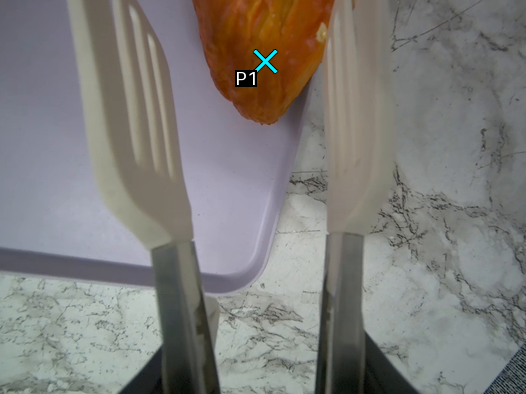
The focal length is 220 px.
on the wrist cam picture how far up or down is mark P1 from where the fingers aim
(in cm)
9.1 centimetres up
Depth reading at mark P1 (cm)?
11.2 centimetres
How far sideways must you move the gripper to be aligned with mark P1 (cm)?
0.1 centimetres to the left
